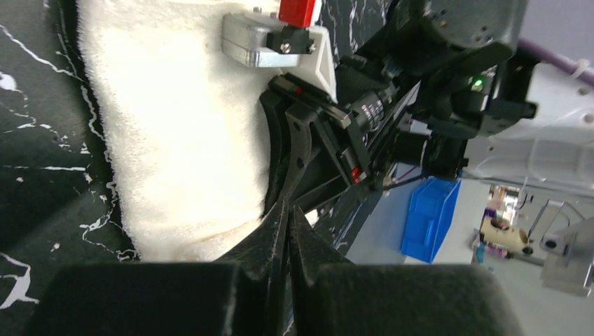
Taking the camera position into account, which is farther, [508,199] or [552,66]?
[508,199]

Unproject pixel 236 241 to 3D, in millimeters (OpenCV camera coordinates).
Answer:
(-43, 55, 238)

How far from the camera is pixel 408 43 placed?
0.201m

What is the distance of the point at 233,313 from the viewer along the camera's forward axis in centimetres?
3.6

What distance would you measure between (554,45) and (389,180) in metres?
0.399

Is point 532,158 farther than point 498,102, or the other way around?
point 532,158

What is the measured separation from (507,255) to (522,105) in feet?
11.048

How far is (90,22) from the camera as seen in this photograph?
5.20 inches

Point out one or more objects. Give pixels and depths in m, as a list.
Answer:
- towel [182, 125]: 0.181 m

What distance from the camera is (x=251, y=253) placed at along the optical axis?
0.279ft

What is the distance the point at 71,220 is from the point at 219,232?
93 mm

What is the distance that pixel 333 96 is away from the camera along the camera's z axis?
0.676 ft

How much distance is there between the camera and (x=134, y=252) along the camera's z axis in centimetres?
18.8

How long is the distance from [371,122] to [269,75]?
8.8 centimetres

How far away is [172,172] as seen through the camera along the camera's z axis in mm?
182

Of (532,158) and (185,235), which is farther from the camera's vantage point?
(532,158)

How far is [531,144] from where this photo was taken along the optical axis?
15.52 inches

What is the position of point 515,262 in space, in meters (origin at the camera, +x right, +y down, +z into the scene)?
(2.108, 0.861, 2.818)
